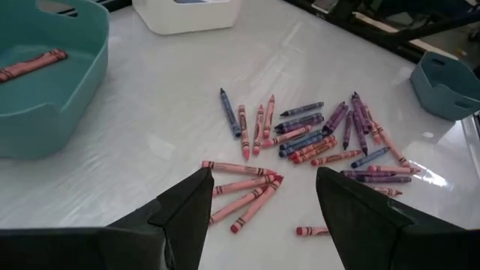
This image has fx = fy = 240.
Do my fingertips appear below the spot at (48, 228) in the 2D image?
No.

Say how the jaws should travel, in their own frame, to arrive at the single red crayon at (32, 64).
11.6 inches to the left, then 1.4 inches up, then 9.5 inches forward.

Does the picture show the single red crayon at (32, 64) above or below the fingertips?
Above.

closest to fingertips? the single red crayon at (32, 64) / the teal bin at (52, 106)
The teal bin.

